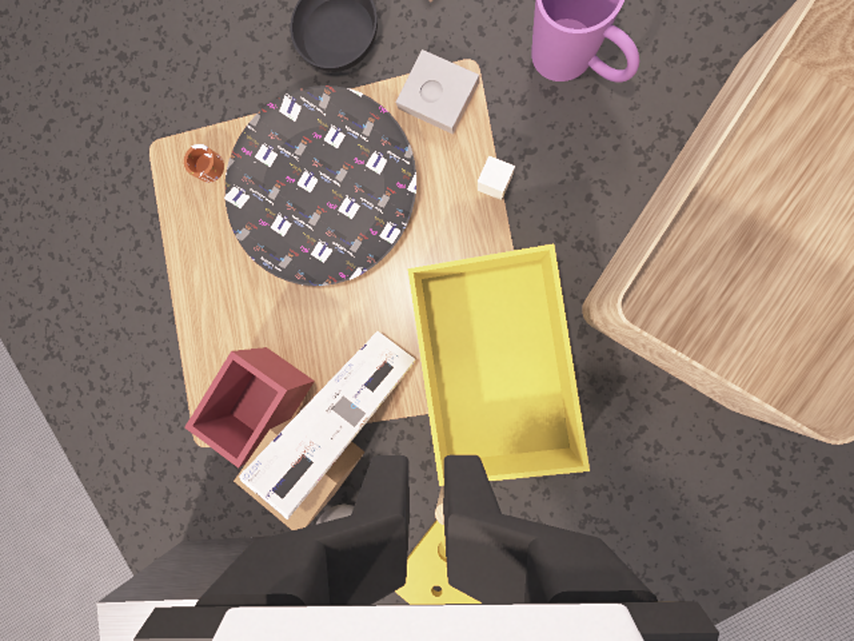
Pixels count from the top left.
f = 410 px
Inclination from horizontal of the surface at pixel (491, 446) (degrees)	0
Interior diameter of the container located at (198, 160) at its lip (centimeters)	2.9
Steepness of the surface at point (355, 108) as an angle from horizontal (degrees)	20
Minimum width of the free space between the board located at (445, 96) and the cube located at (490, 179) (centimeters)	5.3
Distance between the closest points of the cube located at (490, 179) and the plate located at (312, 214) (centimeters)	6.4
